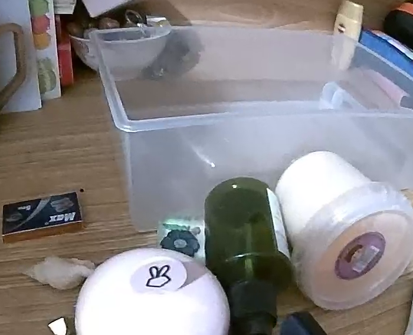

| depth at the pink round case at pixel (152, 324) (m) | 0.11 |
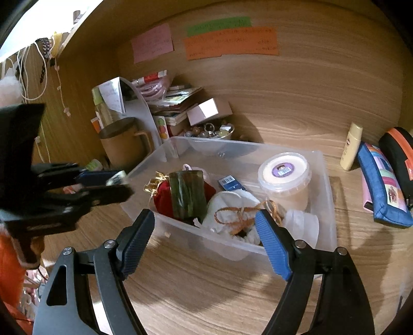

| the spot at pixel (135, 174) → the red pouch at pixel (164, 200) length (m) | 0.07 |
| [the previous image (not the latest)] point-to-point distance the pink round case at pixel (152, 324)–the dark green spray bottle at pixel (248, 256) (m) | 0.05 |
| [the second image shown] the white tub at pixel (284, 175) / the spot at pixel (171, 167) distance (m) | 0.20 |
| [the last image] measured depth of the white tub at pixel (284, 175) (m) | 0.17 |
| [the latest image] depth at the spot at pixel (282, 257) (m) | 0.07 |
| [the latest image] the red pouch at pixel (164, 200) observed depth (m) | 0.19 |
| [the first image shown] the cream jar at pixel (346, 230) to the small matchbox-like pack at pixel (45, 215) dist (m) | 0.16 |
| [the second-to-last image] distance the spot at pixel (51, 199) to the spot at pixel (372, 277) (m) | 0.18 |
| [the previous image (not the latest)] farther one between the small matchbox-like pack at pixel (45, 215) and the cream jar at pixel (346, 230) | small matchbox-like pack |
